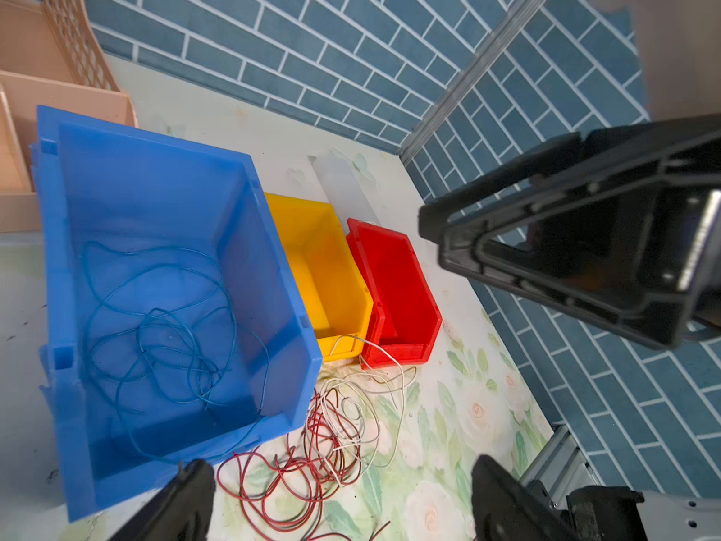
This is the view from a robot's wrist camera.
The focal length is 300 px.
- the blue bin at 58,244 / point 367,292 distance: 10.2 inches
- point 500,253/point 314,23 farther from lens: point 314,23
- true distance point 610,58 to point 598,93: 2.0 inches
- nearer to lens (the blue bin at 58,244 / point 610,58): the blue bin at 58,244
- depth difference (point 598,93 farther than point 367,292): 9.5 inches
